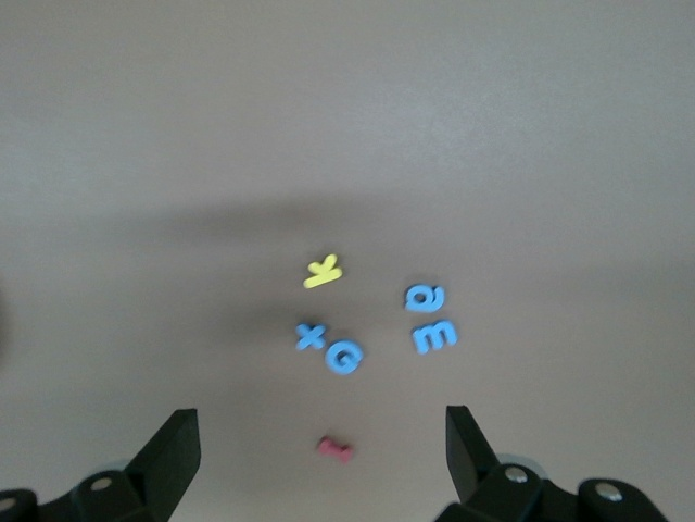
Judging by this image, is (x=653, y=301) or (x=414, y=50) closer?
(x=414, y=50)

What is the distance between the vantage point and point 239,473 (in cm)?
42.9

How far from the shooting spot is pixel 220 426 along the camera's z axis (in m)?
0.418

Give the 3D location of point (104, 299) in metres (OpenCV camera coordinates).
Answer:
(-0.230, 0.035, 0.392)

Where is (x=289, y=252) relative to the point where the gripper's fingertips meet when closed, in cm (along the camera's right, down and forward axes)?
(-4.3, -6.9, 21.4)

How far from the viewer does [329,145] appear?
1.168 ft

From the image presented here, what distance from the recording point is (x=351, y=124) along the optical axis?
0.352 meters

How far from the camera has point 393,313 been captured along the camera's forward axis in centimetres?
38.7

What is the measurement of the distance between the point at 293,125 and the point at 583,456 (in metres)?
0.419

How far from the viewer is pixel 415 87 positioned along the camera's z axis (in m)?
0.344

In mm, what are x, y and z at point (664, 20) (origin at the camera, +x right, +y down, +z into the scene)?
(246, -190, 327)

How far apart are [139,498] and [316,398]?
0.308 meters

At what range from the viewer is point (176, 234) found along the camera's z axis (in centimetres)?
37.7

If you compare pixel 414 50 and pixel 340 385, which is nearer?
pixel 414 50

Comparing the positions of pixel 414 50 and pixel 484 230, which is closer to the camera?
pixel 414 50

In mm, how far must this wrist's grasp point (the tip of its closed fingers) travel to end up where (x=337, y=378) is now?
244

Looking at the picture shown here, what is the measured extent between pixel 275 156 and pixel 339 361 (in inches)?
7.67

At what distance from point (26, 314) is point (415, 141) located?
0.397 m

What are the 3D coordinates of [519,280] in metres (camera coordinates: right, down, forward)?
(0.152, 0.015, 0.376)

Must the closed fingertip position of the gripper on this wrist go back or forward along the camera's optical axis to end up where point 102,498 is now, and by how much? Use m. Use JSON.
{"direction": "back", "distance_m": 0.065}

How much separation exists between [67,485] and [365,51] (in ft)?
1.706

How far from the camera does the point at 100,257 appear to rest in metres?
0.384

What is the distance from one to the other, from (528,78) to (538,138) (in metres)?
0.048

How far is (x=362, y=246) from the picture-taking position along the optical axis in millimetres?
374

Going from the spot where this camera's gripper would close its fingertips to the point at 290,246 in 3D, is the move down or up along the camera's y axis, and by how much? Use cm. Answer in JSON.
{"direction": "up", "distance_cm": 7.4}
